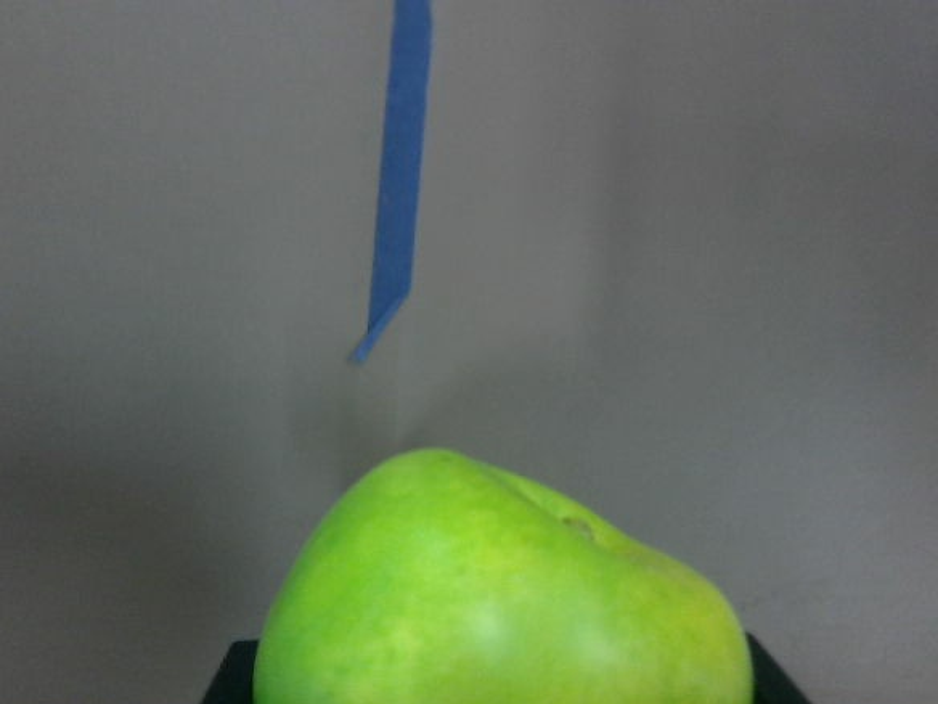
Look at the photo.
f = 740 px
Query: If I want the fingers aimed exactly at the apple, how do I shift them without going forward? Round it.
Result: 1cm left / 2cm up
